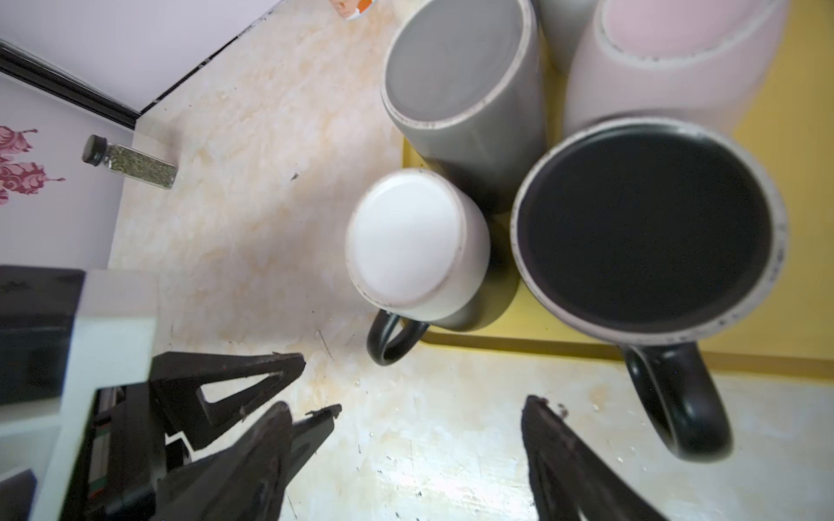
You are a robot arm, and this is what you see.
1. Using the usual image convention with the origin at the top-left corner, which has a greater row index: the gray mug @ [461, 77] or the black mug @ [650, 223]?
the black mug
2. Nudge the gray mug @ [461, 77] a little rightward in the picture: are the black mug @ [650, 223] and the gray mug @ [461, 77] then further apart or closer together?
closer together
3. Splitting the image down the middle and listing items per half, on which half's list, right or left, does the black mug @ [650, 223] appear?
right
